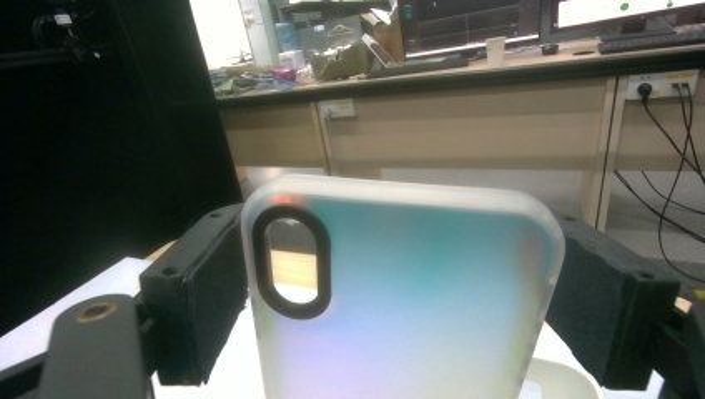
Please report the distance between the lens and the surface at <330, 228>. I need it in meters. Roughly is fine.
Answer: About 0.08 meters.
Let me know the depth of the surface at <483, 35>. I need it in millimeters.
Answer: I'd estimate 1657 millimeters.
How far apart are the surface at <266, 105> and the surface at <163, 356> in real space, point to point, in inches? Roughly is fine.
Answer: About 74 inches, straight-line.
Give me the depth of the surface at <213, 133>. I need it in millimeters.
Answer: Roughly 1419 millimeters from the viewpoint.
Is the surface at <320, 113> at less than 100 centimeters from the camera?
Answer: nope
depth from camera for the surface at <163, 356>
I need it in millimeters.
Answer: 74 millimeters, roughly.
